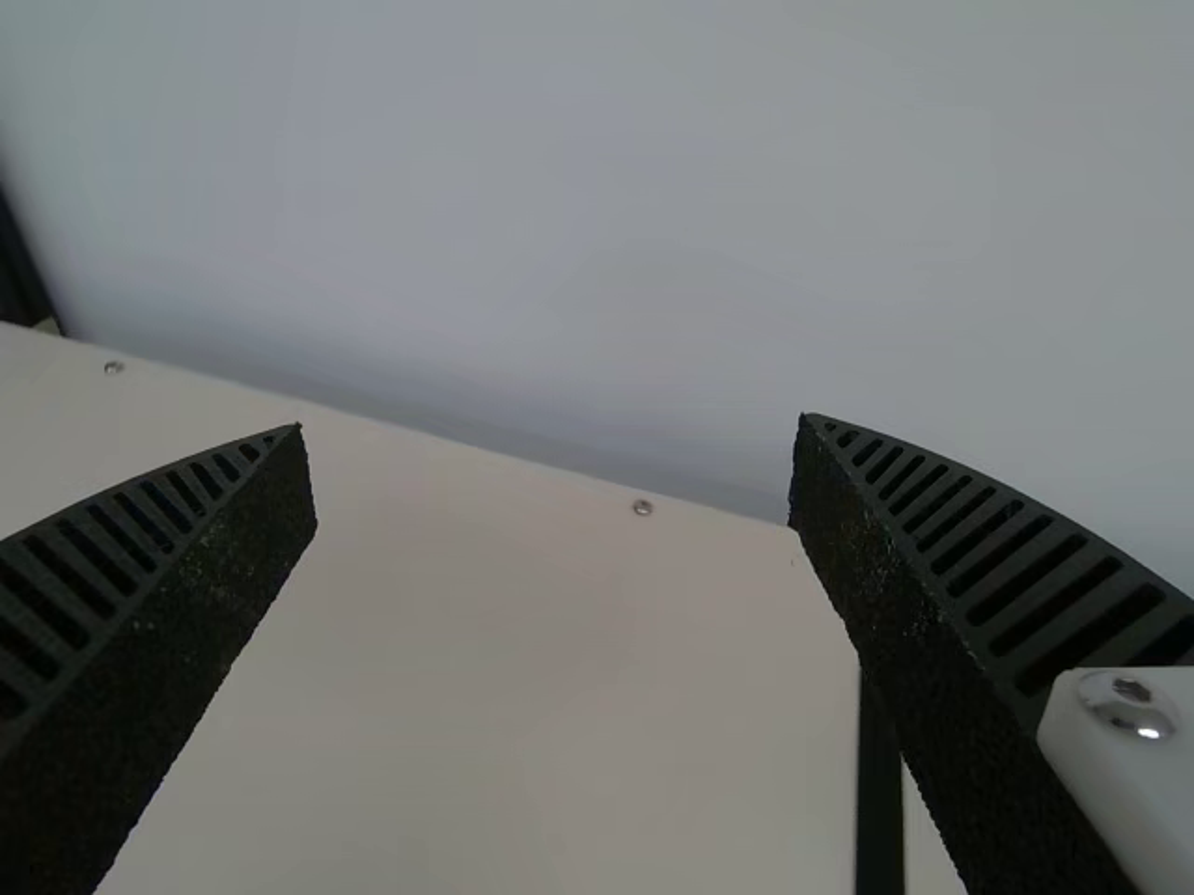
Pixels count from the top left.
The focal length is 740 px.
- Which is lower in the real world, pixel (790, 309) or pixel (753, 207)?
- Pixel (790, 309).
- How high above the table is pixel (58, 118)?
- 17.4 centimeters.
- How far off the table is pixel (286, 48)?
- 24.6 centimeters.
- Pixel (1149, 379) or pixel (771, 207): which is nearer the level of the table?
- Pixel (1149, 379).
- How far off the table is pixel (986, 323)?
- 15.2 centimeters.
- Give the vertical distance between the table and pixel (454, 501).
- 0.0 centimeters.
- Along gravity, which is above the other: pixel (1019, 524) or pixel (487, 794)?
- Pixel (1019, 524).
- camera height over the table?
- 37.2 centimeters.
